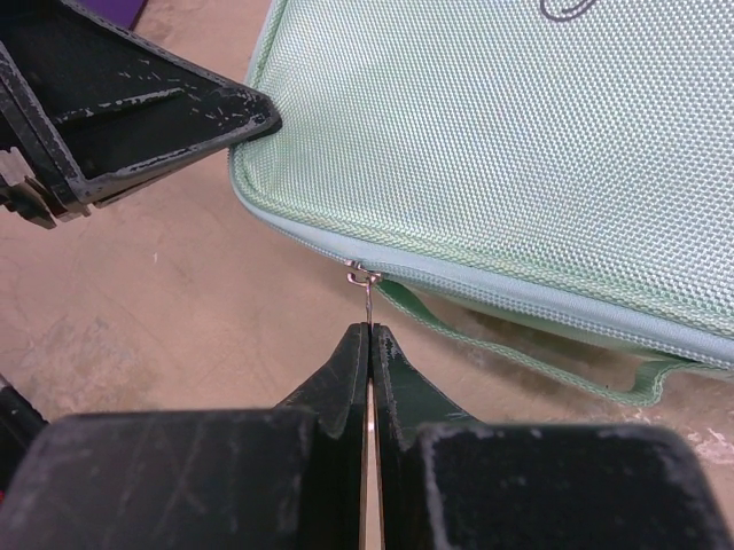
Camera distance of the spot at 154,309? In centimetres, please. About 30.3 centimetres from the camera.
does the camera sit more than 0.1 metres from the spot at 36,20 Yes
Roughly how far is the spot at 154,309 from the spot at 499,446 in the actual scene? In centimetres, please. I'd say 31.4 centimetres.
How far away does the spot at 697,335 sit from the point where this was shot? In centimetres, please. Around 10.4 centimetres.
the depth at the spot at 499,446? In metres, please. Roughly 0.032 metres from the viewpoint.
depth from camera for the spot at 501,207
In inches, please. I'd say 5.1 inches.
